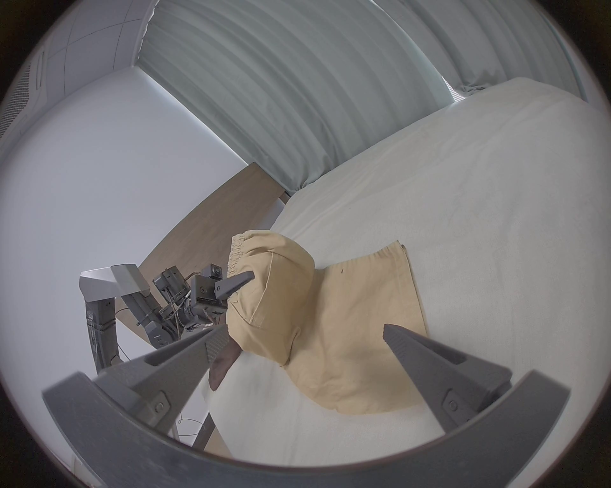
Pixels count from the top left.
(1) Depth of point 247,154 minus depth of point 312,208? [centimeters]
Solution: Approximately 46.9cm
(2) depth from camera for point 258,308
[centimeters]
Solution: Approximately 22.3cm
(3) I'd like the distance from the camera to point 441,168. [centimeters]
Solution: Approximately 32.8cm
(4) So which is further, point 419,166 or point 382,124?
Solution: Point 382,124
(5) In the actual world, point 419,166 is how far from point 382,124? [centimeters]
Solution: Approximately 69.4cm
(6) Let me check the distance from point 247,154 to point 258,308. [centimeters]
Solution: Approximately 145.3cm
